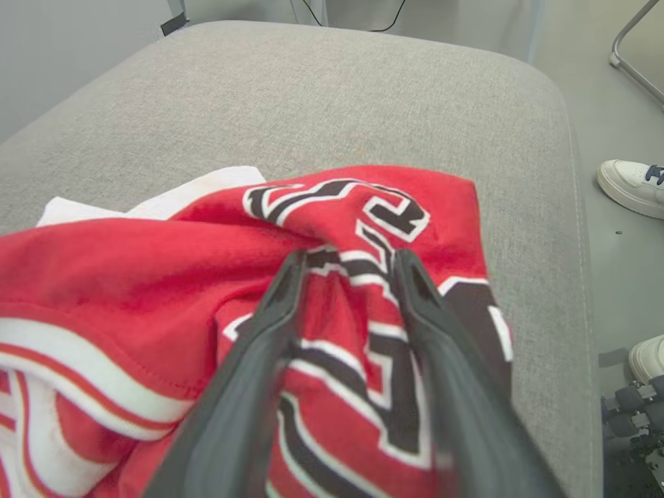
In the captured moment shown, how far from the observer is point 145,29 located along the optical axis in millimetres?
576

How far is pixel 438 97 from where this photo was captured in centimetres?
31.7

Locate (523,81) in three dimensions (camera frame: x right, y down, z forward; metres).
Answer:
(0.201, -0.175, 0.340)

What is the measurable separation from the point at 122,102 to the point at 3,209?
13.9 centimetres

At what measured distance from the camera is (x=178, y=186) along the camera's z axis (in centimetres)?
22.0

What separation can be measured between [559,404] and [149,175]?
0.271 meters

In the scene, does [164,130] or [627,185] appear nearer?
[164,130]

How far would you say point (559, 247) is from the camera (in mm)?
212

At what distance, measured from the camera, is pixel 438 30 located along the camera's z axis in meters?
1.160

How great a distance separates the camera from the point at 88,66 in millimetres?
514

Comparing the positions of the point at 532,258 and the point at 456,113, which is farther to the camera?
the point at 456,113

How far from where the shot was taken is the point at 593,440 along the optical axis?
0.485ft

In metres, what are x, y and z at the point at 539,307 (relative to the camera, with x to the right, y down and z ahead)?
(0.115, 0.033, 0.185)

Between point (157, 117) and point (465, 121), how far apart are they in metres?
0.264

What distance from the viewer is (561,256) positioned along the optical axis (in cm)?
20.8

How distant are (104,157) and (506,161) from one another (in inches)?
11.96

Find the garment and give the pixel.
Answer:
(138, 263)
